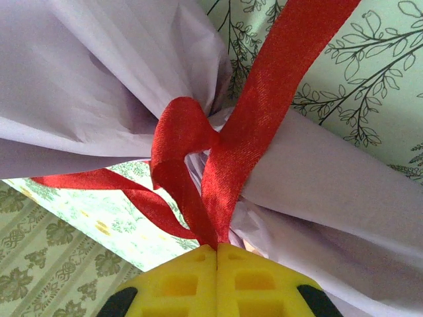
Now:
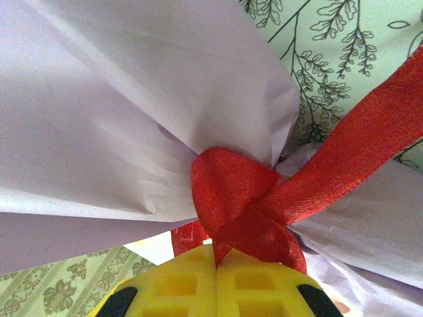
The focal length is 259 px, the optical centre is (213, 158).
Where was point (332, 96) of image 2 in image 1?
hidden
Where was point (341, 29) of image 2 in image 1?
[264, 3]
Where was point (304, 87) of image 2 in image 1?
[240, 56]
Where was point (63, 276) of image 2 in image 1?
[20, 264]
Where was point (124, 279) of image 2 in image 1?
[86, 270]
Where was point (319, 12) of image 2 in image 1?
out of view
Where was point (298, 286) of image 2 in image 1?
on the gripper
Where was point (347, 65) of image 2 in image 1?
hidden
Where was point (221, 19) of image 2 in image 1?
out of view
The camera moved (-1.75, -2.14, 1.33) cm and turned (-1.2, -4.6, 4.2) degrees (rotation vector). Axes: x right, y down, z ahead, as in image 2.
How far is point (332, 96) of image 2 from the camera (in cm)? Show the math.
Same point in image 1: hidden, so can't triangulate
Depth by eye ≈ 9.8 cm
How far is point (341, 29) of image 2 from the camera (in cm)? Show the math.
Same point in image 1: (264, 3)
Lens distortion: small
With the camera's turn undone = (264, 3) rotated by (1.2, 4.6, -4.2) degrees = (275, -12)
Parallax in x = 275 - 341 = -66 px
Pixels from centre = 275 - 213 = 62 px
Depth = (focal length × move right - pixels from centre × move ahead) / parallax = (259 × (-1.75) - 62 × 1.33) / (-66) = (-453.25 - 82.46) / (-66) = -535.71 / (-66) = 8.1 cm
